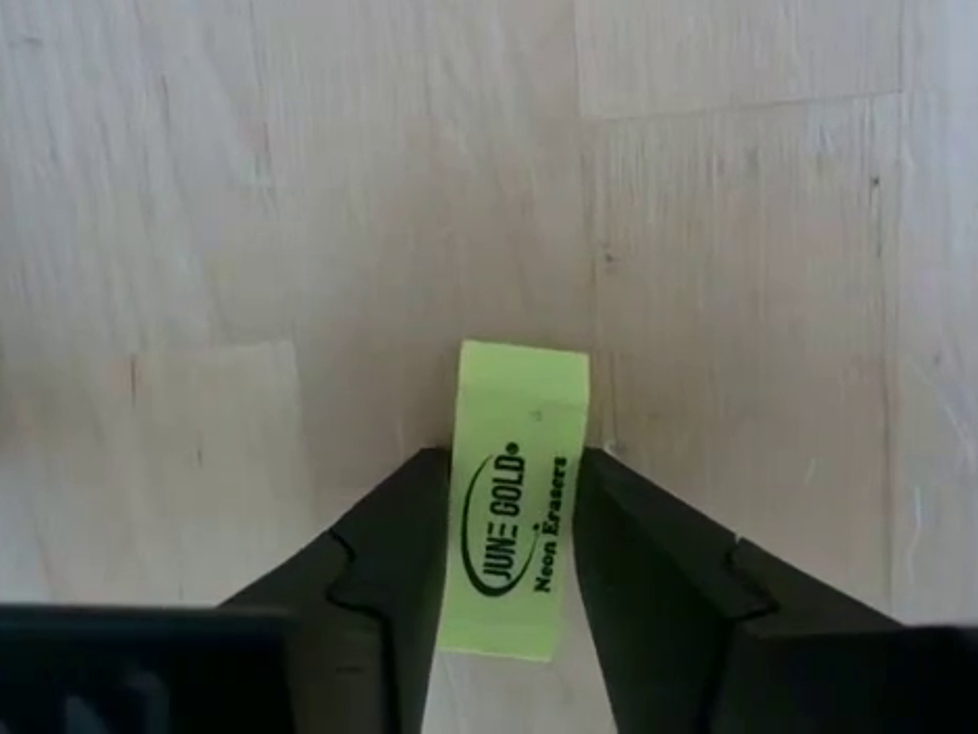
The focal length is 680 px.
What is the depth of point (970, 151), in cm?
9.4
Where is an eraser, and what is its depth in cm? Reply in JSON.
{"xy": [522, 501], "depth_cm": 9.8}
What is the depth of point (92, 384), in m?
0.102
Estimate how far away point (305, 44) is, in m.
0.092
